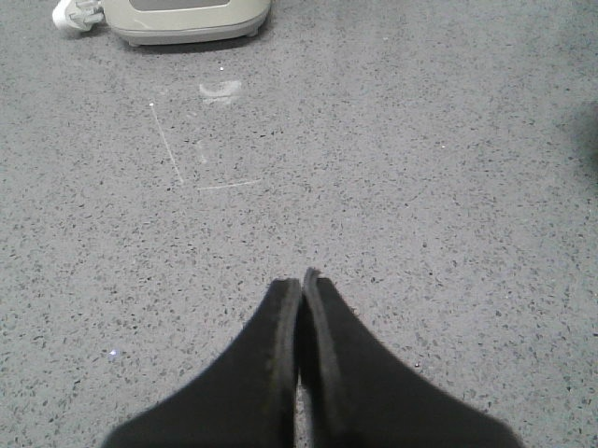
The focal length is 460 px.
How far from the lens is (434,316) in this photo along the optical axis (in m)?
0.249

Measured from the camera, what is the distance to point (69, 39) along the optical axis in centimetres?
44.5

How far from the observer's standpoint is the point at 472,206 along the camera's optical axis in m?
0.297

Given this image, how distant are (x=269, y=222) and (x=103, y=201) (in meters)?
0.115

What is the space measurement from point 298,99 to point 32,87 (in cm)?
23.0

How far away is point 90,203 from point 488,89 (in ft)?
1.034

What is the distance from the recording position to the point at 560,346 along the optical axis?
0.237 m

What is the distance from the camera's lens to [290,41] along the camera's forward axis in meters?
0.431

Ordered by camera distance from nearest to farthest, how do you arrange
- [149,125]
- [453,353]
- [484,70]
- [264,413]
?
[264,413]
[453,353]
[149,125]
[484,70]

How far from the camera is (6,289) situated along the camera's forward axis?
26.8 centimetres

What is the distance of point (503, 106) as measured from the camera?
0.360 metres

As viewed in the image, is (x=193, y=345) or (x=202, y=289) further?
(x=202, y=289)

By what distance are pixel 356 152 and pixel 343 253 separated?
0.289 feet

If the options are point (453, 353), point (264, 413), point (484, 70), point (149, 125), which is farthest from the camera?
point (484, 70)

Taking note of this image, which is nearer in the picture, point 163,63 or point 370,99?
point 370,99

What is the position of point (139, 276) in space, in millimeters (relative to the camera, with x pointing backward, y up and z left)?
(-271, -43, 94)

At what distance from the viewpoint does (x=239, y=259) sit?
0.277 meters

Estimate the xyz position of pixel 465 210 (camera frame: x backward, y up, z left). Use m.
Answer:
(-0.295, -0.005, -0.107)

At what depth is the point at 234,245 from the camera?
28.3 centimetres

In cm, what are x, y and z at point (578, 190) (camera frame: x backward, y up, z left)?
(-30.3, 0.8, -18.3)

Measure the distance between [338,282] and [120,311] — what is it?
4.87 inches

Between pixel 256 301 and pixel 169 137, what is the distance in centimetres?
15.8

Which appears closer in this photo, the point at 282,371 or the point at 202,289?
the point at 282,371
